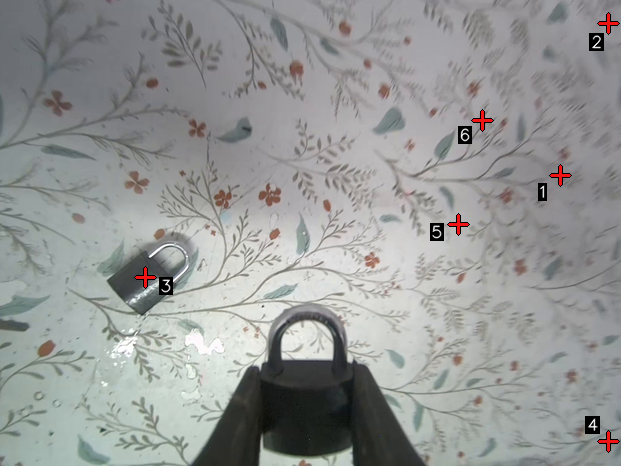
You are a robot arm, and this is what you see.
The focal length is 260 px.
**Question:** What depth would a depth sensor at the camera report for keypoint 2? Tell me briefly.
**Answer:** Keypoint 2 sits 11.4 inches from the camera.

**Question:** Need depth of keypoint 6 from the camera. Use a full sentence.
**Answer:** Seen from the camera, keypoint 6 lies at a depth of 10.0 inches.

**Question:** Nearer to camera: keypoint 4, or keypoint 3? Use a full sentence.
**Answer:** Keypoint 4 and keypoint 3 differ in depth, and the closer of them is keypoint 3.

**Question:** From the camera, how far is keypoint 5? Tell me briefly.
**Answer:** The depth of keypoint 5 is 10.1 inches.

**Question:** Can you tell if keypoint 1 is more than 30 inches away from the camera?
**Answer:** no

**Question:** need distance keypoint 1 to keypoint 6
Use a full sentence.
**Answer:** In the real scene, keypoint 1 and keypoint 6 are separated by 4.8 inches, point to point.

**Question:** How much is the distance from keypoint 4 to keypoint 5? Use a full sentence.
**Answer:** In the real scene, keypoint 4 and keypoint 5 are separated by 14.9 inches, point to point.

